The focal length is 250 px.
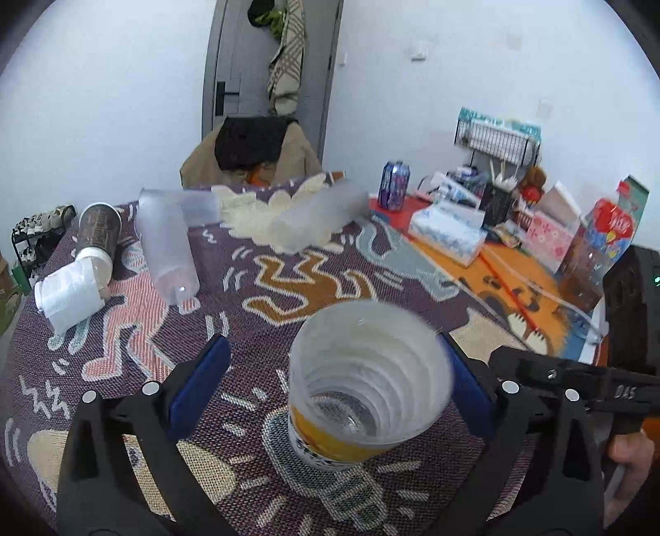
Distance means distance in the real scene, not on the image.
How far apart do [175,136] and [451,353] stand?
1796mm

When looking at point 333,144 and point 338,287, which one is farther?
point 333,144

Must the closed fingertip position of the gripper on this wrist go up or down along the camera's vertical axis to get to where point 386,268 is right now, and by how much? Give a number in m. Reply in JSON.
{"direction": "up", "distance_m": 0.029}

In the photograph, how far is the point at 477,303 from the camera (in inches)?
12.64

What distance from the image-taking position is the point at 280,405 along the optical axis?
186 mm

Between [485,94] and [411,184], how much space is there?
583 millimetres

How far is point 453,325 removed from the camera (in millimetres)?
287

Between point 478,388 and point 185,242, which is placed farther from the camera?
point 185,242

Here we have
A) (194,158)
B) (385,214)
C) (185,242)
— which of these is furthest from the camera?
(194,158)

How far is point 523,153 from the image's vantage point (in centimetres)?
50.7

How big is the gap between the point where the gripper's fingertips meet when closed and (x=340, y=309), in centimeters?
3.1

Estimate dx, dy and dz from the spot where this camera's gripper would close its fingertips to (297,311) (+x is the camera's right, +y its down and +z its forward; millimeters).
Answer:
(-36, 19, 151)

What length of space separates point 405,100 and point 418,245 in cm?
98.1

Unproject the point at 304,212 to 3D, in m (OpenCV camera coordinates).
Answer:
(-0.039, -0.079, 0.384)

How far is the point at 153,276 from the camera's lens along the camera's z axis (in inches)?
9.15

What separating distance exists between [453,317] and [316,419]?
27.9 centimetres

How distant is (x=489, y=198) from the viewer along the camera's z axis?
2.014 ft

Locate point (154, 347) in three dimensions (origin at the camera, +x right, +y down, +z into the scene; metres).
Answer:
(-0.180, 0.086, 0.205)

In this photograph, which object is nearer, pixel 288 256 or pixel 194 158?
pixel 288 256

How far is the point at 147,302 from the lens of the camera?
25.0 centimetres

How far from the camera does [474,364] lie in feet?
0.269

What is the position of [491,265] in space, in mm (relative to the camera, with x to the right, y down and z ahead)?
(330, 2, 445)

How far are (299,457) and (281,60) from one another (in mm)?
1793

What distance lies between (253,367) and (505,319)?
35.6cm

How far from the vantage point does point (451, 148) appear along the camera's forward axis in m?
0.891

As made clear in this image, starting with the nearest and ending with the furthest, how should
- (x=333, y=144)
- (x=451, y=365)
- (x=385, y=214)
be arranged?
(x=451, y=365) → (x=385, y=214) → (x=333, y=144)

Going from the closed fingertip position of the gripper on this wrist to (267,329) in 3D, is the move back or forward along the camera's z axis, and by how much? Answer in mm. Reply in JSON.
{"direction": "forward", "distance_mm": 123}
